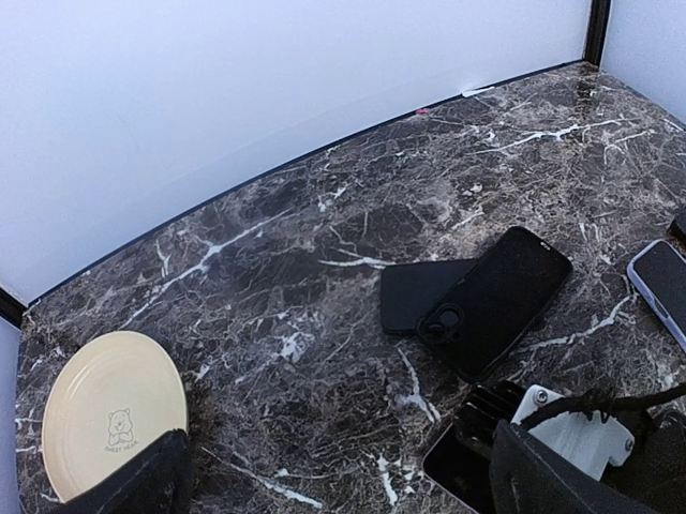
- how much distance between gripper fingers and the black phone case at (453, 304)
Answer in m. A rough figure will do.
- around 0.23 m
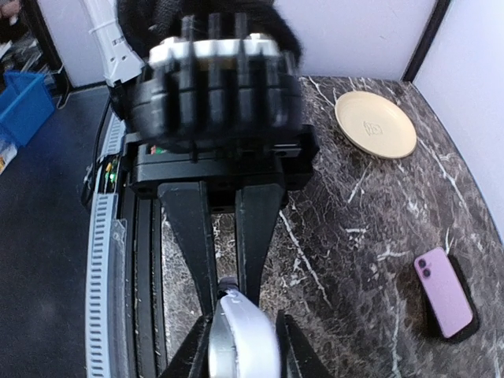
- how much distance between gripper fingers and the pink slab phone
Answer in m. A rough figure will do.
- around 0.41 m
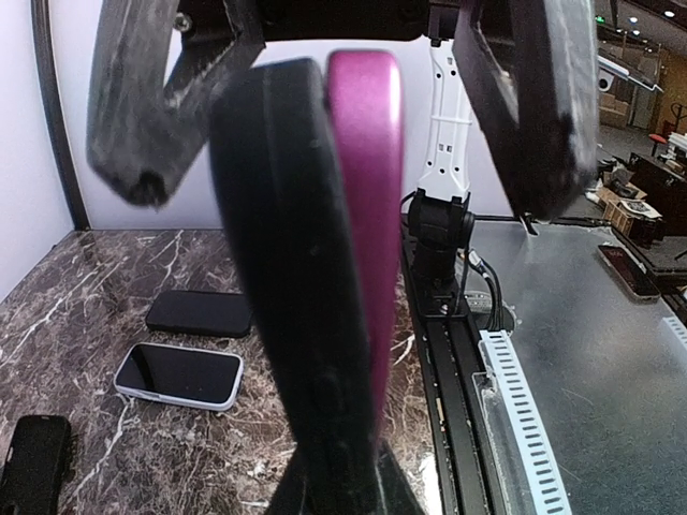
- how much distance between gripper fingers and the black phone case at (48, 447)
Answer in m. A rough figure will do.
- around 0.37 m
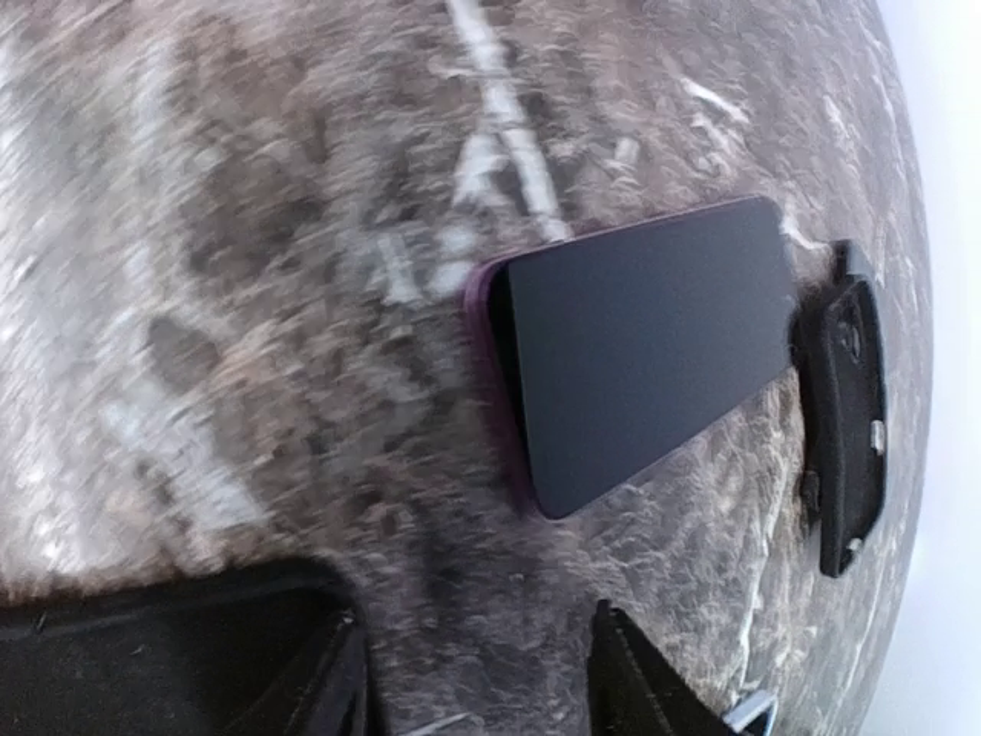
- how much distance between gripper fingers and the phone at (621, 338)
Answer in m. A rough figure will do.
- around 0.09 m
